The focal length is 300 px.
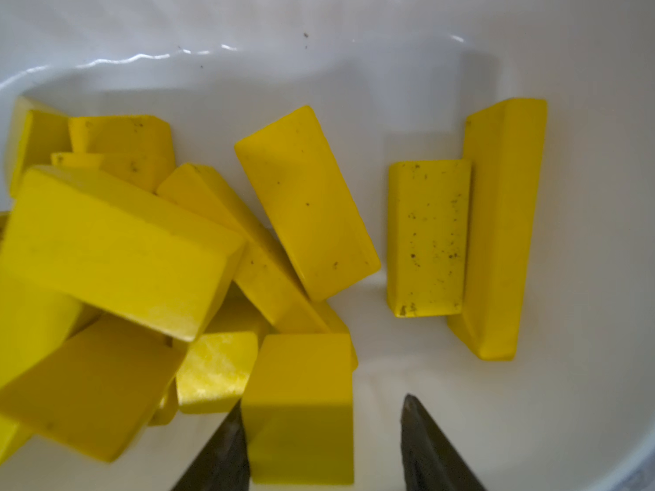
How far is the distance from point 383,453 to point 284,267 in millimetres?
72

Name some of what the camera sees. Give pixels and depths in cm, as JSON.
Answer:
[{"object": "small yellow block", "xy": [298, 406], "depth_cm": 7.7}]

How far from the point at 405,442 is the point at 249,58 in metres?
0.14

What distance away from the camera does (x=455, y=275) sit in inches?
4.81

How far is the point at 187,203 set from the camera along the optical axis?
9.6cm

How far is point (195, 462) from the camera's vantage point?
0.224 ft

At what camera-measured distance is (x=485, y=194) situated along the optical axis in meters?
0.11

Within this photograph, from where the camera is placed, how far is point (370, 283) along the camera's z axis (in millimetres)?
136

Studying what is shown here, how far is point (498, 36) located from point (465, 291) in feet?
0.31

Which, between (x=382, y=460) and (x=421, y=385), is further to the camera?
(x=421, y=385)

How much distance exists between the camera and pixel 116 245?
0.07m

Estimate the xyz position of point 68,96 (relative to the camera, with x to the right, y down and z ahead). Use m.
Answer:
(-0.098, -0.053, 0.112)

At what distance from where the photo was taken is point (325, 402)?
76 millimetres

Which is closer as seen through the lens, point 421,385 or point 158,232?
point 158,232

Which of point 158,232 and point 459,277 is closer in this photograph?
point 158,232

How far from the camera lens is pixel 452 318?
13.6 cm

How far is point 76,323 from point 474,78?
0.532ft

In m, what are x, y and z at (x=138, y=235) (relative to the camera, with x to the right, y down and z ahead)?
(-0.046, -0.002, 0.071)
